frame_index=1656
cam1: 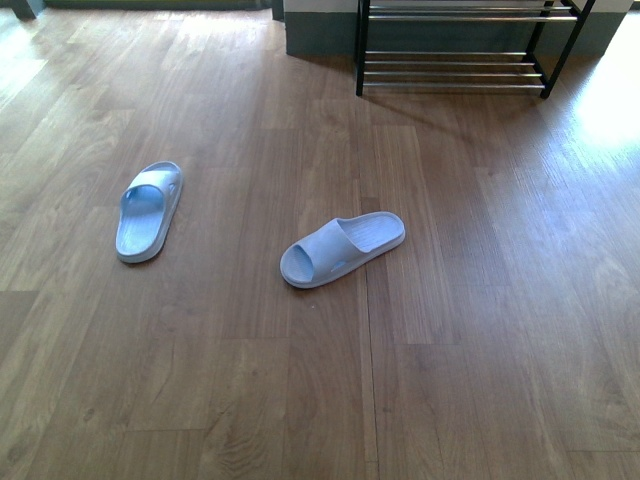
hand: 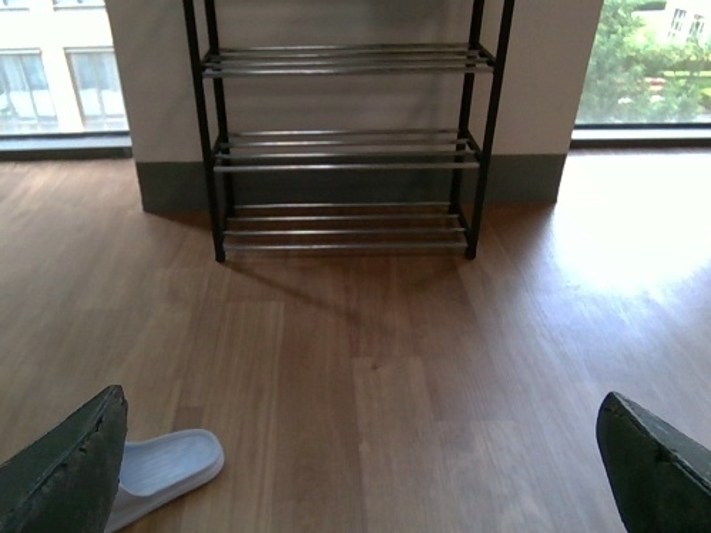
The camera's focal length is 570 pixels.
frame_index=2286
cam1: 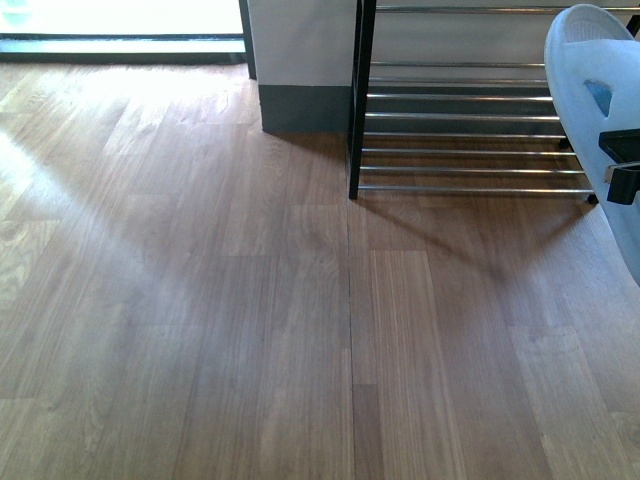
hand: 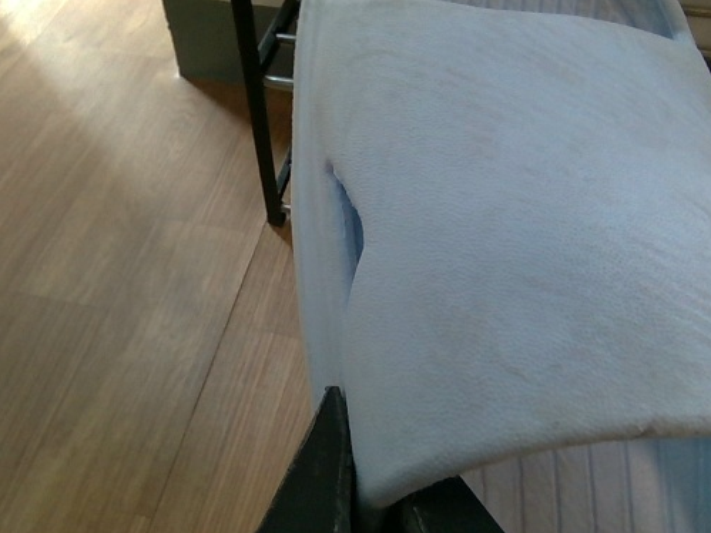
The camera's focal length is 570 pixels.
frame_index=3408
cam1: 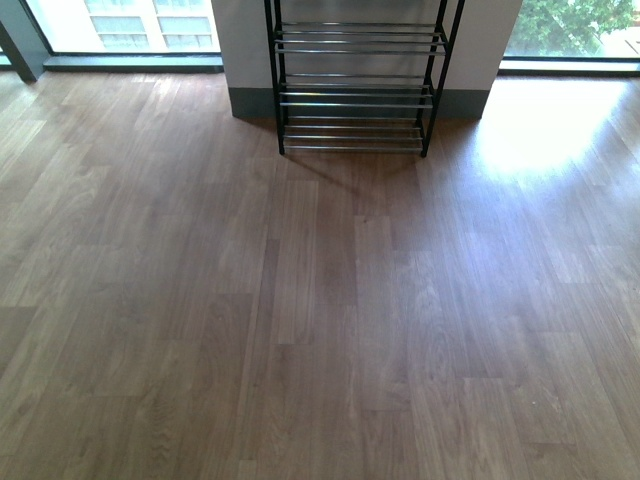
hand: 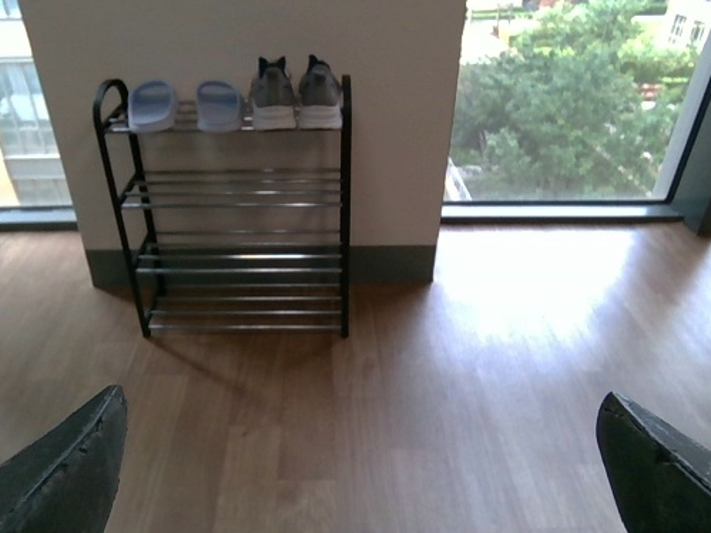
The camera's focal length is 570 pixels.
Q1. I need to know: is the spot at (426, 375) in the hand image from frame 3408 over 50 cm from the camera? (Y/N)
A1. Y

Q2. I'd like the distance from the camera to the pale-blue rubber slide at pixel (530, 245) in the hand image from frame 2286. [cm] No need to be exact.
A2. 7 cm

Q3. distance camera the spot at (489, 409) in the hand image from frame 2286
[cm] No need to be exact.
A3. 6 cm

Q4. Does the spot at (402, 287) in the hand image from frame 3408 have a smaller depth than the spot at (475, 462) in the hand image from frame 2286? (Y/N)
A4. N

